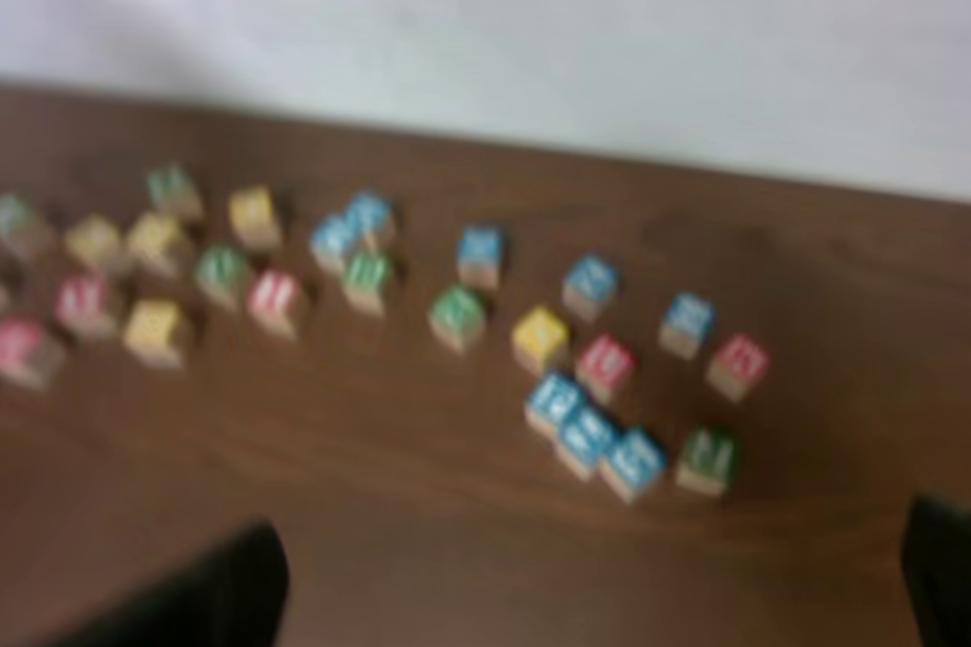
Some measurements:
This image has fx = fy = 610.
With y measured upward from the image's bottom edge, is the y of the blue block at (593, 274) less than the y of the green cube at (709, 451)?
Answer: no
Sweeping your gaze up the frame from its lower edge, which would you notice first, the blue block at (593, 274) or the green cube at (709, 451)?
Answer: the green cube
